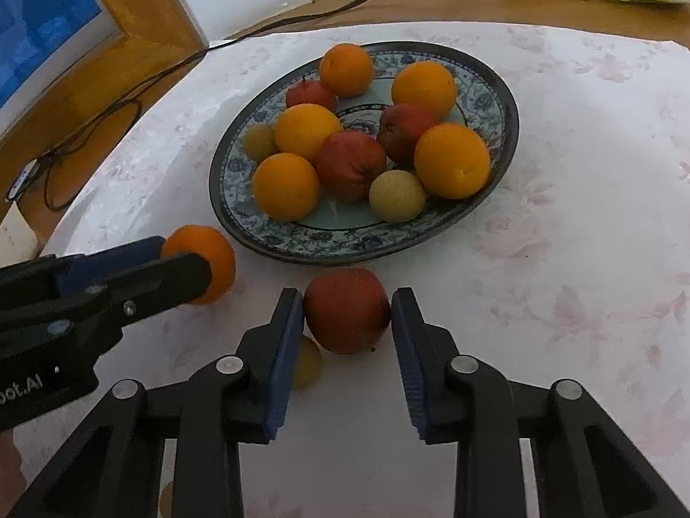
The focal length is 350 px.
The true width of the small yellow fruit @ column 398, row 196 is 2.2 centimetres.
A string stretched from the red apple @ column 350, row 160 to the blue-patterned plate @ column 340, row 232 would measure 3.3 centimetres.
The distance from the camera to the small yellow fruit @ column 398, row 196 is 14.1 centimetres.
